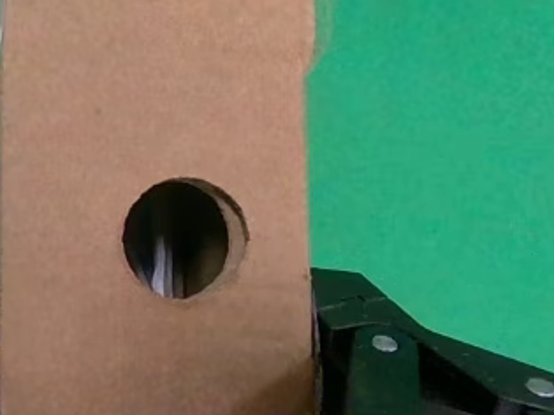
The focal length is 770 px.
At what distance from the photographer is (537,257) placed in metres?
0.419

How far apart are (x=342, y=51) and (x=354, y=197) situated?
0.077 m

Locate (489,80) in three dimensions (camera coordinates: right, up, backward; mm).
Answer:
(106, 65, -428)

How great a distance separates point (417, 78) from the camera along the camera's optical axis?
16.63 inches

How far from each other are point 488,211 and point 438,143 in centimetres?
4.2

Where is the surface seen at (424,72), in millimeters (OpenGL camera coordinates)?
(73, 69, -424)

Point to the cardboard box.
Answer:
[157,58]

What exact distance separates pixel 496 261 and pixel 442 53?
110 mm

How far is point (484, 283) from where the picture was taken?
16.21 inches

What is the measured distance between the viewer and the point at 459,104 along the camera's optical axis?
42.4cm

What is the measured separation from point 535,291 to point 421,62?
0.422 ft

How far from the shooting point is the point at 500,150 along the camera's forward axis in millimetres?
423

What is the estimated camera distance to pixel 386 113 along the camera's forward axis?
1.367 ft

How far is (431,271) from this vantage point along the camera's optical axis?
40.8cm

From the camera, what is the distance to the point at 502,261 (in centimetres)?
41.5
